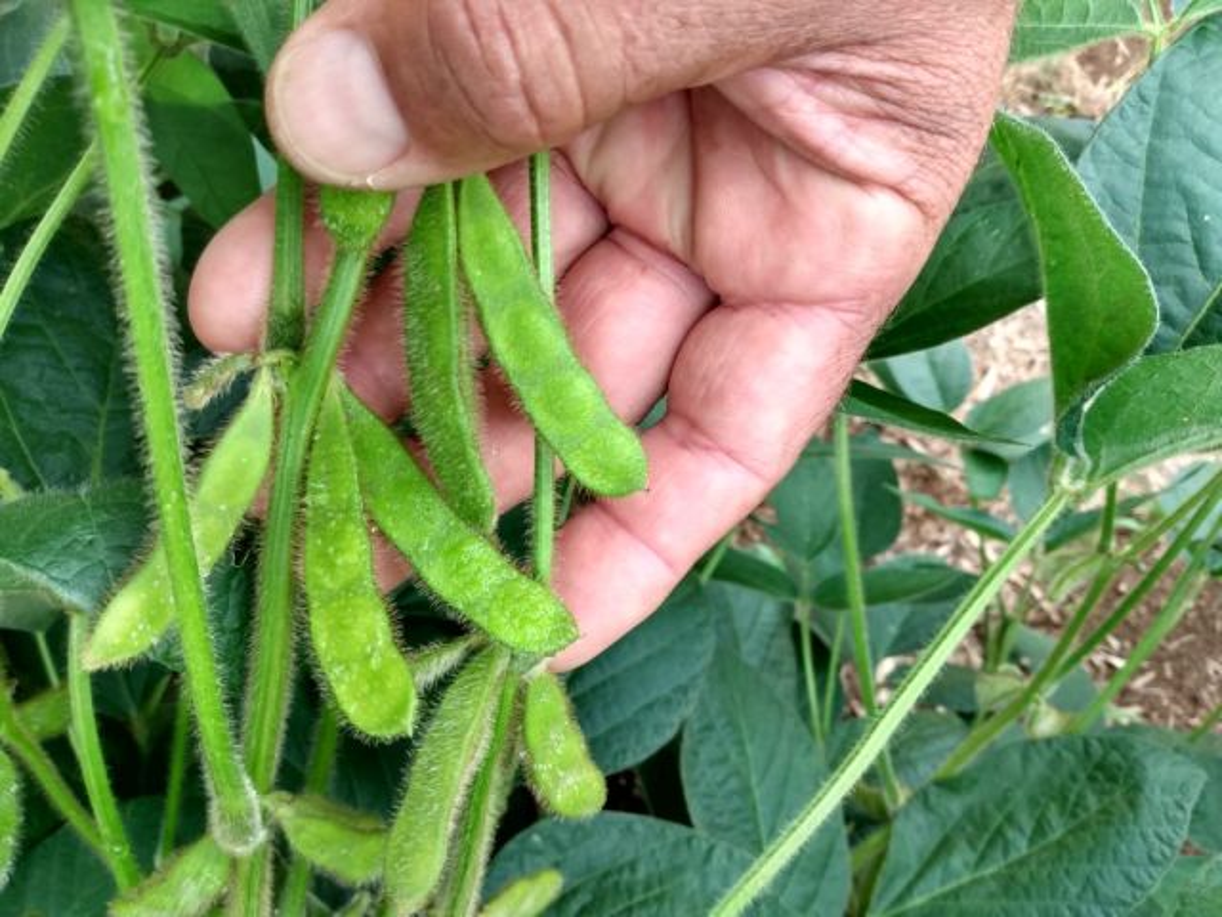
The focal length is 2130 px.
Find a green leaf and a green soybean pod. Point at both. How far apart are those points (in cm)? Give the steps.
Green leaf: pixel (1077, 268), depth ≈ 32.7 cm
Green soybean pod: pixel (350, 589), depth ≈ 29.8 cm
Gap across the image ≈ 11.8 cm
Depth gap = 32.7 - 29.8 = 2.9 cm
Total distance = sqrt(gap across the image^2 + depth gap^2) = sqrt(11.8^2 + 2.9^2) = 12.2 cm
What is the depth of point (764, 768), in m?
0.415
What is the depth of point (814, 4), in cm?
31.0
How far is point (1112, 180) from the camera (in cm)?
34.9
